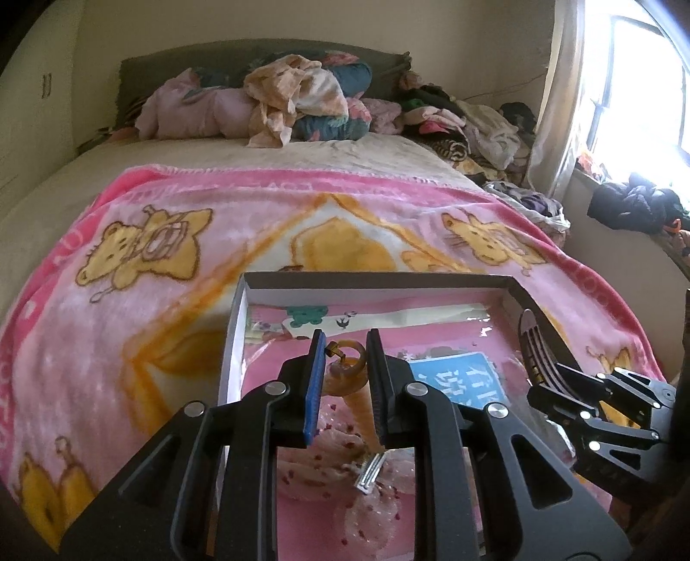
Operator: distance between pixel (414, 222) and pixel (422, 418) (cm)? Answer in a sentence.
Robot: From pixel (414, 222) to pixel (422, 418) it is 40.2 centimetres.
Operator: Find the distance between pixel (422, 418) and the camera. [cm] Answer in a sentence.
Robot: The image puts pixel (422, 418) at a depth of 6.2 centimetres.
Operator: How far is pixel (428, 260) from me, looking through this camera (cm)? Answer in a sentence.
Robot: The depth of pixel (428, 260) is 34.8 centimetres.
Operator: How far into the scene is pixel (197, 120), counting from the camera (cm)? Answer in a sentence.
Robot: The range from the camera to pixel (197, 120) is 83.1 centimetres.
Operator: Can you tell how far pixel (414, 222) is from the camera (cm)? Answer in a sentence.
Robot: In this image, the depth of pixel (414, 222) is roughly 43.0 centimetres.
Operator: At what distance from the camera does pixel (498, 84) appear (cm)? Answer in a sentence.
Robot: The range from the camera to pixel (498, 84) is 154.6 centimetres.
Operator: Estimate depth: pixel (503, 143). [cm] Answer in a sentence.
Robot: Relative to the camera, pixel (503, 143) sits at a depth of 125.5 centimetres.
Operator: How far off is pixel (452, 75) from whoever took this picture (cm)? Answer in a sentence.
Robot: The distance between the lens and pixel (452, 75) is 157.4 centimetres.
